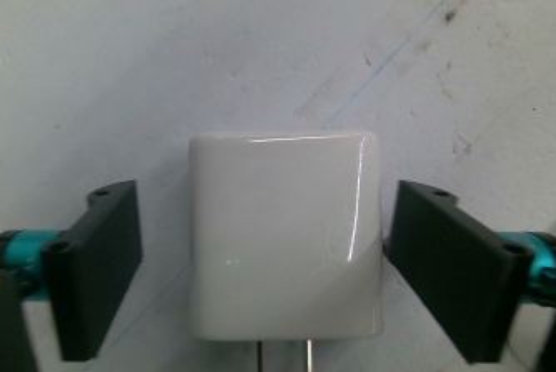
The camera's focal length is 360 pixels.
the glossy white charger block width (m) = 0.045
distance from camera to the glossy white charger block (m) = 0.088
